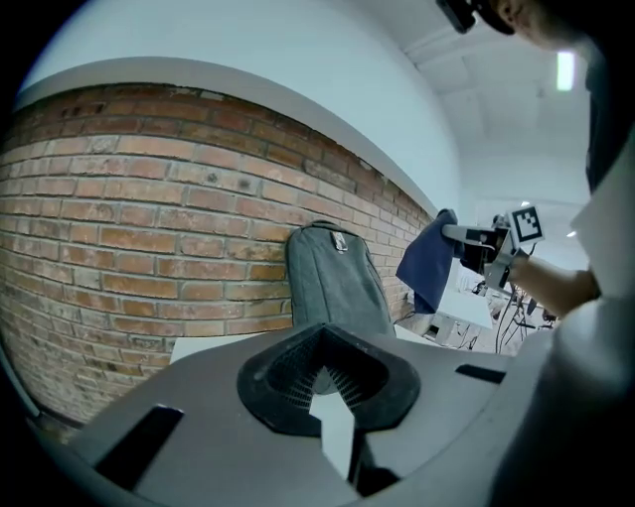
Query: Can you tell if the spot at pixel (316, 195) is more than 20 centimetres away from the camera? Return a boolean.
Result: true
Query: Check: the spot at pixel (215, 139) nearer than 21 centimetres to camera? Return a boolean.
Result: false
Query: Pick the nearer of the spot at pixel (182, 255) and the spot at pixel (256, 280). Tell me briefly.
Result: That's the spot at pixel (182, 255).
